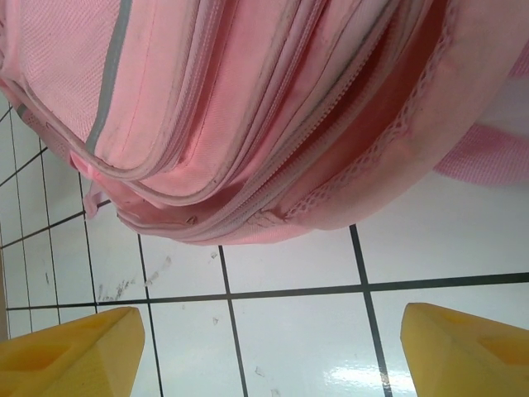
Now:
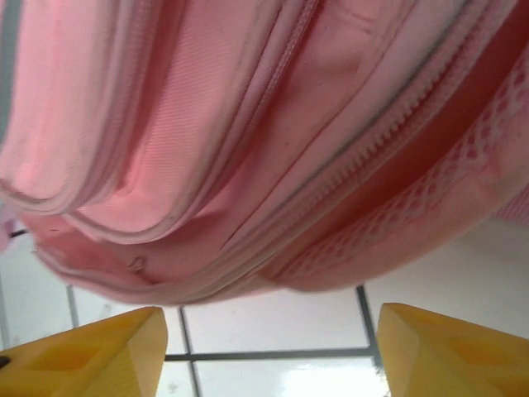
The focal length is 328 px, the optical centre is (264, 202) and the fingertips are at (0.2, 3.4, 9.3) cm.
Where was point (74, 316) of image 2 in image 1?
[143, 269]
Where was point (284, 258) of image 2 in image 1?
[290, 201]
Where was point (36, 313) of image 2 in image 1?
[116, 265]
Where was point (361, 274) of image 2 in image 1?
[336, 208]
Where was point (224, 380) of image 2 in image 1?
[254, 314]
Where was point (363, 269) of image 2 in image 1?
[337, 206]
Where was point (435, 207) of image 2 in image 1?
[377, 160]
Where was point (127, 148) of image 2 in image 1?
[189, 131]
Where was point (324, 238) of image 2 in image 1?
[318, 187]
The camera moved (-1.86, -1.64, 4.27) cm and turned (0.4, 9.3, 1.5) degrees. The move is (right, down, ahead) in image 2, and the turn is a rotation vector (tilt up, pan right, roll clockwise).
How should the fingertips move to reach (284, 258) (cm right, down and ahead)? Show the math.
Match in image 1: (290, 201)
Lens distortion: small
With the camera's turn undone = (290, 201) rotated by (-0.4, -9.3, -1.5) degrees = (237, 203)
Parallax in y = 203 - 258 = -55 px
Pixels from centre = 203 - 202 = 1 px
Depth = (focal length · move down - pixels from centre · move ahead) / parallax = (328 · (-1.64) - 1 · 4.27) / (-55) = (-537.92 - 4.27) / (-55) = -542.19 / (-55) = 9.9 cm
Right of the camera = (x - centre x) · depth / focal length = (284 - 264) · 9.9 / 328 = 0.6 cm
Down from the camera = (y - centre y) · depth / focal length = (258 - 202) · 9.9 / 328 = 1.7 cm
Offset = (right, down, depth) - fingertips = (0.6, 1.7, 9.9) - (0.2, 3.4, 9.3) = (0.4, -1.7, 0.6) cm
Between the fingers? maybe
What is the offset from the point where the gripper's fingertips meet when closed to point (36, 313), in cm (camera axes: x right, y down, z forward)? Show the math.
Match in image 1: (116, 265)
Lens distortion: small
With the camera's turn undone = (116, 265) rotated by (-0.4, -9.3, -1.5) degrees = (48, 278)
Parallax in y = 278 - 313 = -35 px
Pixels from centre = 278 - 202 = 76 px
Depth = (focal length · move down - pixels from centre · move ahead) / parallax = (328 · (-1.64) - 76 · 4.27) / (-35) = (-537.92 - 324.52) / (-35) = -862.44 / (-35) = 24.6 cm
Right of the camera ≈ -17.3 cm
Down from the camera ≈ 8.5 cm
Offset = (right, down, depth) - fingertips = (-17.3, 8.5, 24.6) - (0.2, 3.4, 9.3) = (-17.5, 5.1, 15.3) cm
Between the fingers? no
